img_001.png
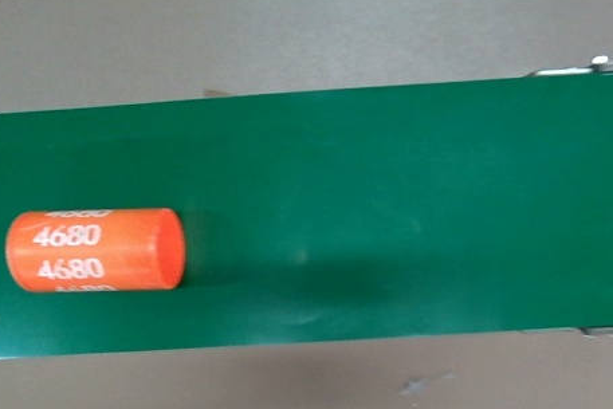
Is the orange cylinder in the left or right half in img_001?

Left.

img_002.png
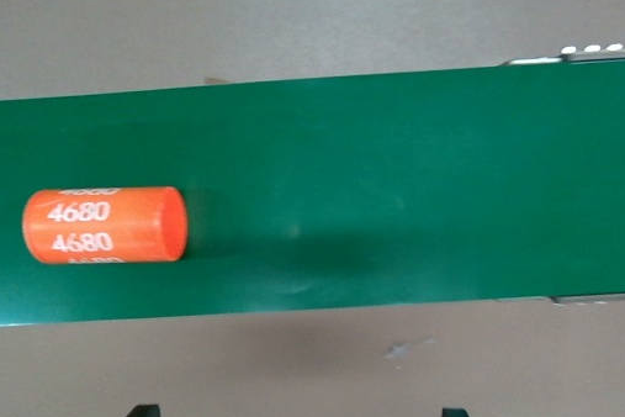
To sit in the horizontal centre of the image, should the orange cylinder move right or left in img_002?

Right.

